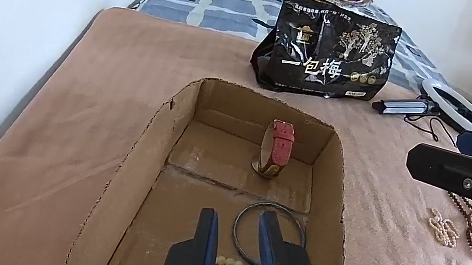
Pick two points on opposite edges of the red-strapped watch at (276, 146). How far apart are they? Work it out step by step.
Real size ≈ 6.0 cm
Edge pixels: (264, 177), (287, 122)
Size in the image = √((287 − 264)² + (177 − 122)²) = 60 px
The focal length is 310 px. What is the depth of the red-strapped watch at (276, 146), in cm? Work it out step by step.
Depth = focal length × real size ÷ size in the image = 310 × 6.0 ÷ 60 = 31.0 cm
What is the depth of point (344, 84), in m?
0.485
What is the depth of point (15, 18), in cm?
25.7
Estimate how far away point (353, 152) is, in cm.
40.7
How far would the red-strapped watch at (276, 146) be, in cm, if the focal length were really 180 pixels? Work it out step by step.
Depth = focal length × real size ÷ size in the image = 180 × 6.0 ÷ 60 = 18.0 cm
